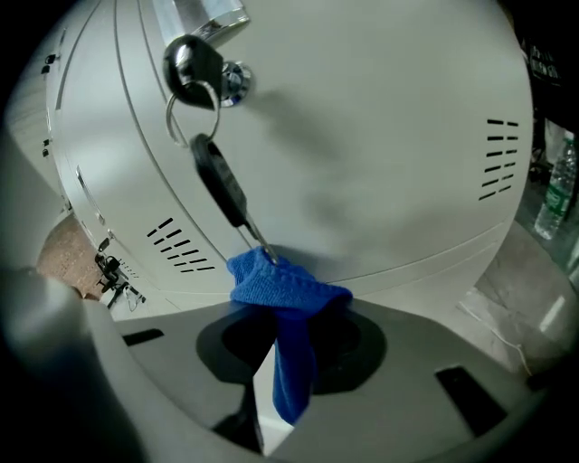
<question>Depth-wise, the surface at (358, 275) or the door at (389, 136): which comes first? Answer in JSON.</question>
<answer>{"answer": "door at (389, 136)"}</answer>
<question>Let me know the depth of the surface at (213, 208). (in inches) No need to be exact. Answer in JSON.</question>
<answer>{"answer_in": 3}</answer>
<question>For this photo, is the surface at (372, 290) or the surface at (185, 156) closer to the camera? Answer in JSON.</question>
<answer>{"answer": "surface at (185, 156)"}</answer>
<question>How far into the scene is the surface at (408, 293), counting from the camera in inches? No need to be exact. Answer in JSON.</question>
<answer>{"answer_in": 5}</answer>
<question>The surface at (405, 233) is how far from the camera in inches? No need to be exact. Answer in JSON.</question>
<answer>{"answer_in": 3}</answer>
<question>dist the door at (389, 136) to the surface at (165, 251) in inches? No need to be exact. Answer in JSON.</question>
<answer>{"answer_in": 8}</answer>
